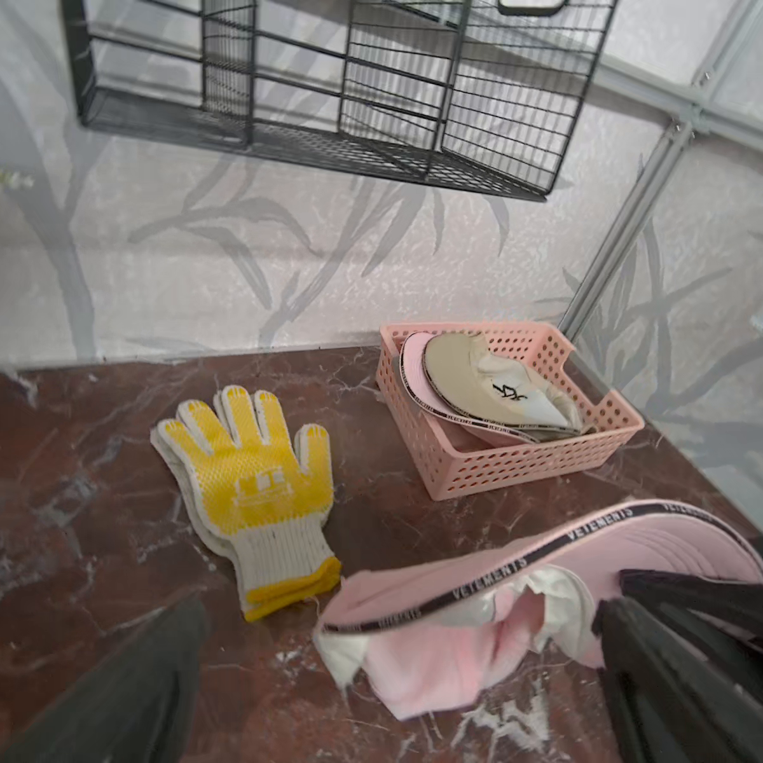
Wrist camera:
If the yellow glove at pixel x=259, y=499 were slid straight up to the top edge of the photo, would it still be in the left half? -> yes
Compared with panning left, does panning the camera right carry less or more chance of the yellow glove blocking the middle of the view? -> less
